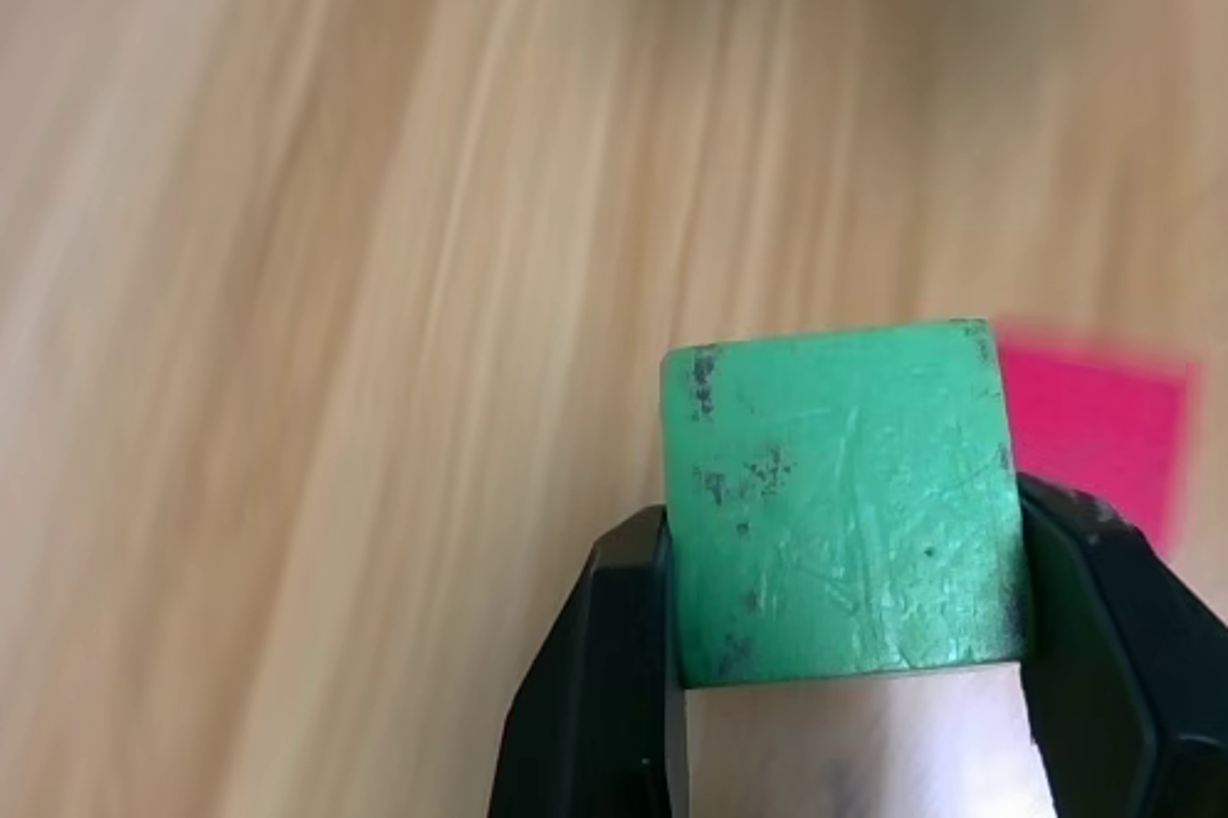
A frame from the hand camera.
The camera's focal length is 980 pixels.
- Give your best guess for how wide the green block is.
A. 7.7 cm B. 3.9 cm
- B
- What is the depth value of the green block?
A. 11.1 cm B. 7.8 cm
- A
